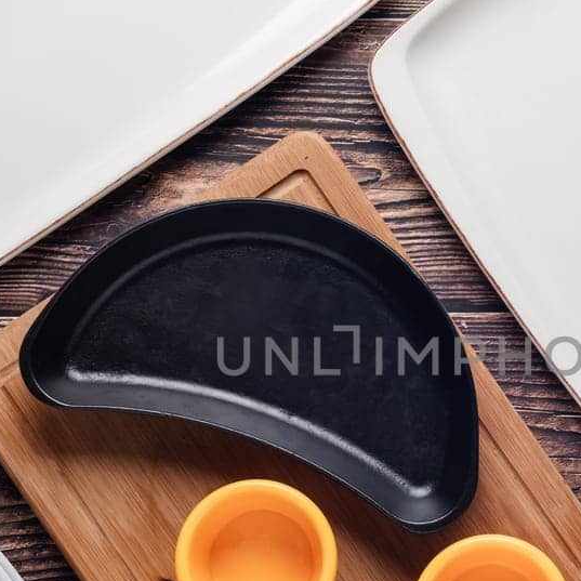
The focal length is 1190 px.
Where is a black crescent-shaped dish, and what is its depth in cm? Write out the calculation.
Location: (272, 347)
Opposite edges: (68, 281), (476, 417)
Size in pixels = sqrt((476 - 68)^2 + (417 - 281)^2) = 430 px
True size ≈ 18.3 cm
Distance = focal length * true size / size in pixels = 1190 * 18.3 / 430 = 50.6 cm
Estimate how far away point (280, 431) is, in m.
0.505
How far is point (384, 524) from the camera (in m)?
0.513
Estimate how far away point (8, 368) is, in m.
0.507
